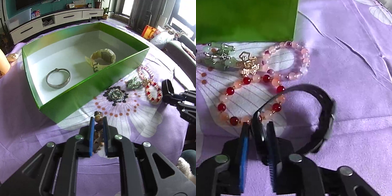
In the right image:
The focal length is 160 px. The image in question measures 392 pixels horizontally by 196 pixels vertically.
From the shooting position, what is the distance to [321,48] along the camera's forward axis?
20.2 centimetres

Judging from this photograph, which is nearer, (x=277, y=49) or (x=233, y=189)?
(x=233, y=189)

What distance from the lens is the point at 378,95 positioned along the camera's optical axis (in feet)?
0.578

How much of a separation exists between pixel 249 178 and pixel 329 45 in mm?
181

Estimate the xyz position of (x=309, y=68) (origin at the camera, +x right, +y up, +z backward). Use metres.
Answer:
(0.017, 0.031, -0.180)

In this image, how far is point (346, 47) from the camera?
213 millimetres

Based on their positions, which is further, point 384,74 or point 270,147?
point 384,74

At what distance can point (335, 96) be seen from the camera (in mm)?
165

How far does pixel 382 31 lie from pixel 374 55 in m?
0.093

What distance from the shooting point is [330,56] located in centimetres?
19.7

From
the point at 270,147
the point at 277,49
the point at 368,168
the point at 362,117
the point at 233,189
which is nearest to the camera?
the point at 233,189

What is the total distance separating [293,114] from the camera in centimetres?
14.8

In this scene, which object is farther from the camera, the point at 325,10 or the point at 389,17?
the point at 389,17

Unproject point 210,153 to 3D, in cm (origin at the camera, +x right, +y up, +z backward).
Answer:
(-6.6, -4.7, -11.7)

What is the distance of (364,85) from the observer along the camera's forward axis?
18.0cm

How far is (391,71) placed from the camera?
0.667 feet

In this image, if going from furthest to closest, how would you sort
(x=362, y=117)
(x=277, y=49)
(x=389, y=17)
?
(x=389, y=17) → (x=277, y=49) → (x=362, y=117)

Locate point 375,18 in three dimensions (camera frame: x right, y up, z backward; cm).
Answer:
(18.0, 15.5, -28.4)

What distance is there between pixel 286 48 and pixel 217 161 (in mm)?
154

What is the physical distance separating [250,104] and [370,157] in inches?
4.96

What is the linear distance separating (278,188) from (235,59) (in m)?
0.143

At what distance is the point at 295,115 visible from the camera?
14.9 centimetres

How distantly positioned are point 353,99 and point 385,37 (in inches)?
6.81
